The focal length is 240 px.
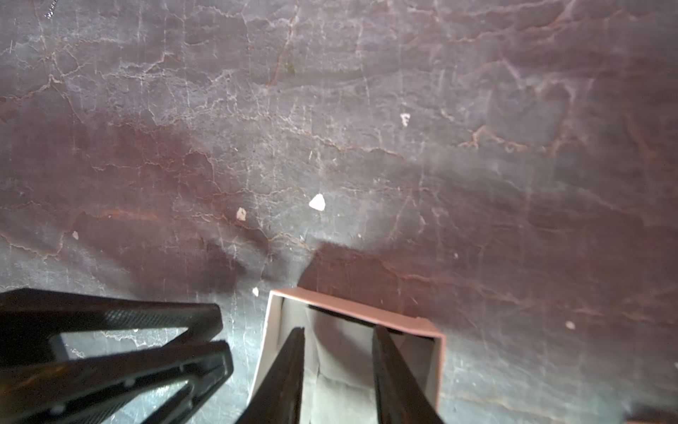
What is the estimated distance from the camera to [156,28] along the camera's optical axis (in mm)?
150

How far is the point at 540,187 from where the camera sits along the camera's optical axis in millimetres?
105

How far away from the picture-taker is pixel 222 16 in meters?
0.139

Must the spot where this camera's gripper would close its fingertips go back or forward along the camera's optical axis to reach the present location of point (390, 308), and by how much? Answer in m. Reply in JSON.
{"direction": "forward", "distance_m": 0.028}

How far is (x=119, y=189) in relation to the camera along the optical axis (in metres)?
0.164

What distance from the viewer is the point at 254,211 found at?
140 mm

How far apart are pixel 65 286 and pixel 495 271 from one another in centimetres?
29.3

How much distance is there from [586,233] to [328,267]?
116 mm

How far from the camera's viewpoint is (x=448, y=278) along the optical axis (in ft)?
0.380

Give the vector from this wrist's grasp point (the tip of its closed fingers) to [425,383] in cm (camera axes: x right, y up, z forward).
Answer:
(3.6, -1.6, 0.2)

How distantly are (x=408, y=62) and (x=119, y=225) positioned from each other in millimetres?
208

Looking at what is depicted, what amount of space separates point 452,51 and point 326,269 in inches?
4.61

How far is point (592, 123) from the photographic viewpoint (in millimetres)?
99

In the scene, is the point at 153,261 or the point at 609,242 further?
the point at 153,261

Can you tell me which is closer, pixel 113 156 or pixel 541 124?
pixel 541 124

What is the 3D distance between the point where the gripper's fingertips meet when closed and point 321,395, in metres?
0.036

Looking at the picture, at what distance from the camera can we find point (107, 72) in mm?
162

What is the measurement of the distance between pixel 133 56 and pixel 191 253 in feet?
0.415

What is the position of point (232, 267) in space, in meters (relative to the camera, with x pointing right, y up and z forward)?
(-0.062, -0.034, 0.145)

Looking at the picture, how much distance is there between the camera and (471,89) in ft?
0.359

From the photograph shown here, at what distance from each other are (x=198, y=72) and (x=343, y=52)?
90 mm

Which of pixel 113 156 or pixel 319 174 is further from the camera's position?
pixel 113 156

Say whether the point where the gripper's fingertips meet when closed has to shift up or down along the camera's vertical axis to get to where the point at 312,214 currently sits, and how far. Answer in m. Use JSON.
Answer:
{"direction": "up", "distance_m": 0.047}

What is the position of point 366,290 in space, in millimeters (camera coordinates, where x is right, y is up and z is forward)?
(17, -41, 126)

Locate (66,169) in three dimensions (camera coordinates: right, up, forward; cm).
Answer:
(-19.9, 2.6, 17.6)
